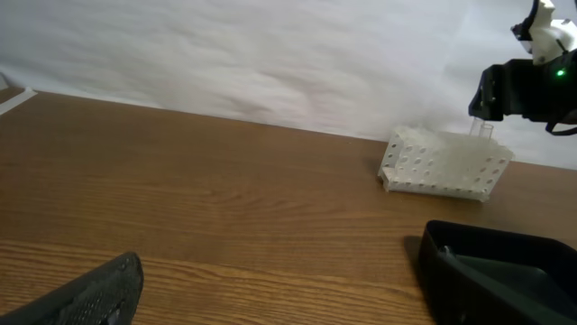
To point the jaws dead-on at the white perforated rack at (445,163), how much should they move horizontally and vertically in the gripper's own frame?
right 9.3 inches; down 5.2 inches
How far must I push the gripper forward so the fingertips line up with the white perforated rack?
14.0 inches
